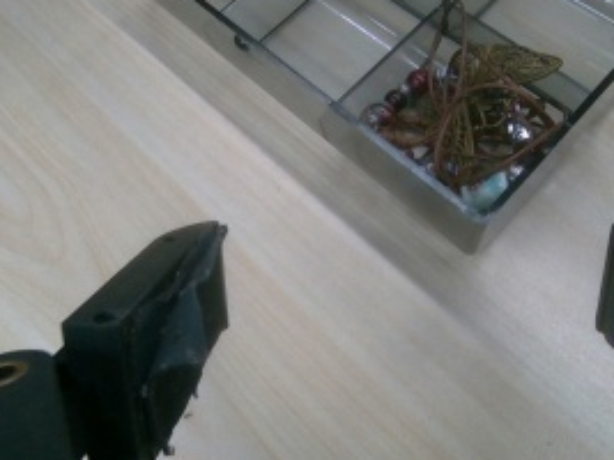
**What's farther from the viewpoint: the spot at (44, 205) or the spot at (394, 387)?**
spot at (44, 205)

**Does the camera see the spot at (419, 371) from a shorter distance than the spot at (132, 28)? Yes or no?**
Yes.

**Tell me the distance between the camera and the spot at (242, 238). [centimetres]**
17.5

